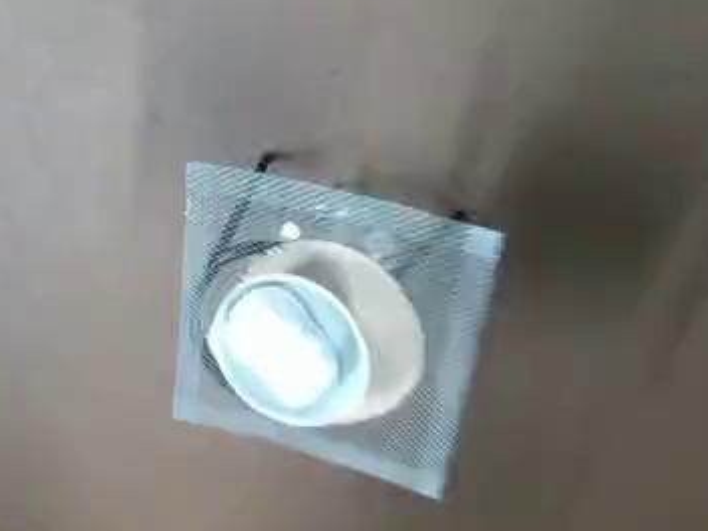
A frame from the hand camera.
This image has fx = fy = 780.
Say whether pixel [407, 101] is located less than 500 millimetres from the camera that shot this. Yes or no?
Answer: yes
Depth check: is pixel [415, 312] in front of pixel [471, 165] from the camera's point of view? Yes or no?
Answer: yes
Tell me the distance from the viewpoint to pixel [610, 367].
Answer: 440 millimetres
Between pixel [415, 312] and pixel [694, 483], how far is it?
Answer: 244 millimetres
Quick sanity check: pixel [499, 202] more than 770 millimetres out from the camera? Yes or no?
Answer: no
